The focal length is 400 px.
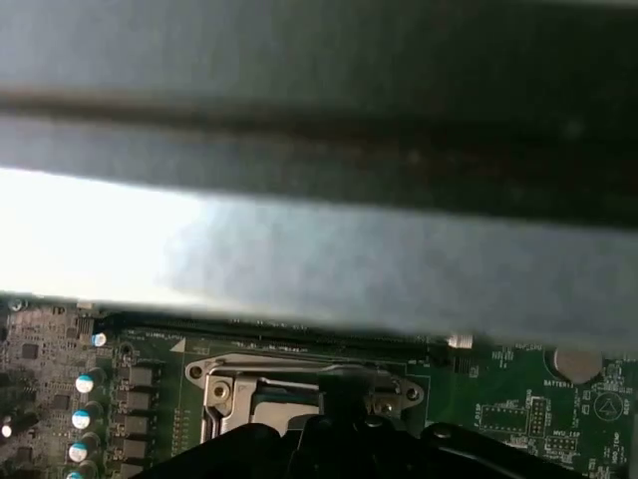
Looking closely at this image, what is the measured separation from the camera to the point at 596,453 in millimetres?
170

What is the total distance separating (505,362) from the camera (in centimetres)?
17.1

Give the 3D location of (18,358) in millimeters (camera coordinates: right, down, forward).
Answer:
(-134, 51, 174)

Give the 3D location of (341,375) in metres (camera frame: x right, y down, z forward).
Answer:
(0.010, 0.056, 0.169)

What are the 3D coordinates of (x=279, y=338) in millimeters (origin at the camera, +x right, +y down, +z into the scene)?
(-17, 41, 171)

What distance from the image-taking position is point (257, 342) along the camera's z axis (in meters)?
0.172

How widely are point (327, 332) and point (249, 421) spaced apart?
4.9 cm

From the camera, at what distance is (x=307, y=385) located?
0.169m

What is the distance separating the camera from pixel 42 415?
0.570 feet

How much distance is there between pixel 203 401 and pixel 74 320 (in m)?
0.068

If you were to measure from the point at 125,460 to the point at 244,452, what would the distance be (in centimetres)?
10.8

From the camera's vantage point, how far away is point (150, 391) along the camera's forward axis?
168mm

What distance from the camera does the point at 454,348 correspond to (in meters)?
0.170

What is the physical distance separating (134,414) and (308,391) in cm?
7.6

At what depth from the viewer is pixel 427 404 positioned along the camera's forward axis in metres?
0.171

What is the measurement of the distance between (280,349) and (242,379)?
2.0 cm

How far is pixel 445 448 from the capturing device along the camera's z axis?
0.333 feet
